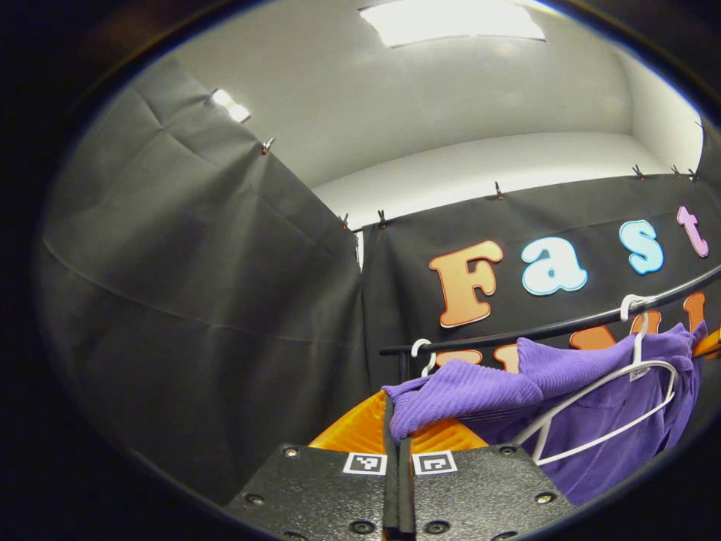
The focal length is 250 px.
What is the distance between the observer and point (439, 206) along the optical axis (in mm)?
983

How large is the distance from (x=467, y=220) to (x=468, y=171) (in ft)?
4.42

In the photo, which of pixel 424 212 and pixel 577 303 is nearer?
pixel 577 303

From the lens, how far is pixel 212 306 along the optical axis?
0.41 meters

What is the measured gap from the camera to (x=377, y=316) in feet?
2.92

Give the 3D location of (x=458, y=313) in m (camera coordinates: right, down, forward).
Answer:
(0.312, 0.159, 0.713)

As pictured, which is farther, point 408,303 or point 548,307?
point 408,303

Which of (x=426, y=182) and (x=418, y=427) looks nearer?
(x=418, y=427)

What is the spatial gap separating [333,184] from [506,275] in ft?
7.71

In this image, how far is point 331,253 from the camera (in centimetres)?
88.7

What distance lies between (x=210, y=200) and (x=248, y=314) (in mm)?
307

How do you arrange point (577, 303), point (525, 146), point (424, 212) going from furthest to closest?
1. point (525, 146)
2. point (424, 212)
3. point (577, 303)

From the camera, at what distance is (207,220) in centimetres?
44.5

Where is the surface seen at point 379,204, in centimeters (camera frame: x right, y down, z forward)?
(16.0, -67.6, 209.7)

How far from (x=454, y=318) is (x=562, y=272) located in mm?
402

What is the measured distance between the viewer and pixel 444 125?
1.91 m

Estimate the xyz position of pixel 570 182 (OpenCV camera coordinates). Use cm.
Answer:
(88.0, -44.8, 67.1)

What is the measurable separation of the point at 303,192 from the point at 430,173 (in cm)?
162.3

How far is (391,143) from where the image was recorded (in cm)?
218.4

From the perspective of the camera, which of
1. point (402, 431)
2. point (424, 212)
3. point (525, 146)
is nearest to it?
point (402, 431)

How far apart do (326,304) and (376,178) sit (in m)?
1.95

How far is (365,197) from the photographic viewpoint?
2.22 meters

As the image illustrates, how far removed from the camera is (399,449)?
0.07m
